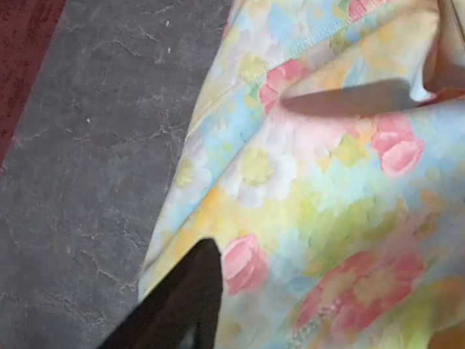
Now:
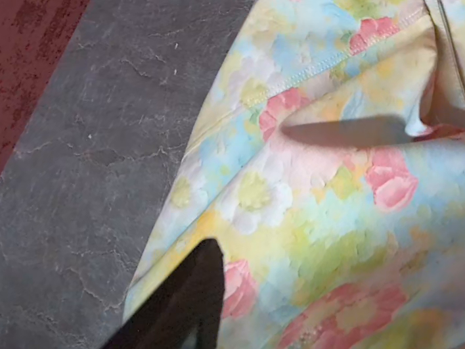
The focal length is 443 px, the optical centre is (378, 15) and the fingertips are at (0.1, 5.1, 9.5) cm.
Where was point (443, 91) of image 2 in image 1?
[446, 53]
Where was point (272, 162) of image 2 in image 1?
[275, 135]
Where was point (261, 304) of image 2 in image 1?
[274, 277]
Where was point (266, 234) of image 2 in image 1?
[273, 207]
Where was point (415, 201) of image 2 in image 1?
[423, 164]
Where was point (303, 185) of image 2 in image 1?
[308, 156]
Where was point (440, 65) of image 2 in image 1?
[442, 27]
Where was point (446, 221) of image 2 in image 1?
[456, 182]
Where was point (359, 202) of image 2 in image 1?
[366, 168]
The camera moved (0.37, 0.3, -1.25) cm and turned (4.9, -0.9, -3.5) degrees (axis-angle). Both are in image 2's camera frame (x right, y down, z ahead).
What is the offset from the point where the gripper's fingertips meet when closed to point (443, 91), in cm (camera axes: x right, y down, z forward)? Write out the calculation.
In image 1: (446, 53)
Lens distortion: small
Corrected for the turn = (446, 53) rotated by (-4.9, 0.9, 3.5) degrees = (450, 96)
Shift in x = 450 - 443 = 7 px, too small to triangulate
Depth ~ 29.5 cm
Right of the camera ~ 4.4 cm
Down from the camera ~ 4.7 cm
From the fingertips = (right, down, depth) - fingertips = (4.4, 4.7, 29.5) - (0.1, 5.1, 9.5) = (4.3, -0.4, 20.0) cm
Between the fingers? no
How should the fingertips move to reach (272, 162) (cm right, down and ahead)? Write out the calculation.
In image 1: (275, 135)
Lens distortion: small, but non-square pixels can throw off triangulation
Depth ~ 26.9 cm
Right of the camera ~ -6.4 cm
Down from the camera ~ 8.3 cm
From the fingertips = (right, down, depth) - fingertips = (-6.4, 8.3, 26.9) - (0.1, 5.1, 9.5) = (-6.5, 3.2, 17.4) cm
Between the fingers? no
